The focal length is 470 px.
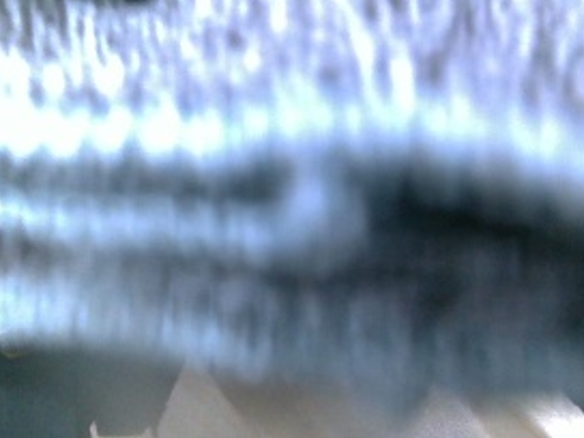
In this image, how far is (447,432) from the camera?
91mm

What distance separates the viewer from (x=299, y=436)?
92 mm

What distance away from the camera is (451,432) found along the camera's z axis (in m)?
0.091

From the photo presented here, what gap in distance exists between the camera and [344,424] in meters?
0.093

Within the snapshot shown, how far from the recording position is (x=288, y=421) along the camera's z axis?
94 millimetres
